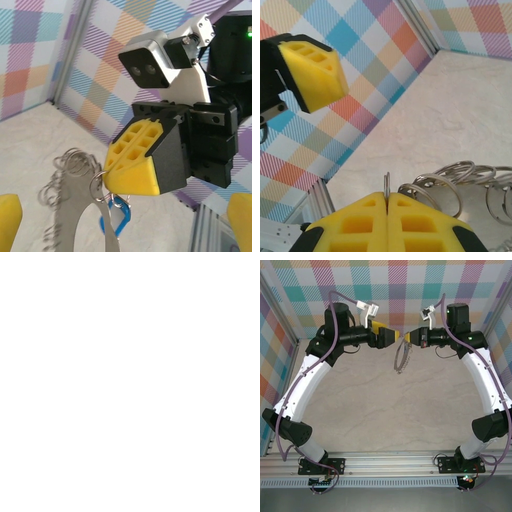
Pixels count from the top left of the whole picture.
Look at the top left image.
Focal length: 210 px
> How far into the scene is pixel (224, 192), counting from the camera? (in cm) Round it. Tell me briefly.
The depth of pixel (224, 192) is 75 centimeters.
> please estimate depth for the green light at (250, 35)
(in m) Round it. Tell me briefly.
The camera sees the green light at (250, 35) at a depth of 0.18 meters.
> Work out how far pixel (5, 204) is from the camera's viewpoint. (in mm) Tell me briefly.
The estimated depth of pixel (5, 204) from the camera is 82 millimeters.
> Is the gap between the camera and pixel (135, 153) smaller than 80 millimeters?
no
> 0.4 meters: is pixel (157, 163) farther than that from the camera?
no
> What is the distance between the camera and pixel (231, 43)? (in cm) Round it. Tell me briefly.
The distance from the camera to pixel (231, 43) is 19 centimeters.
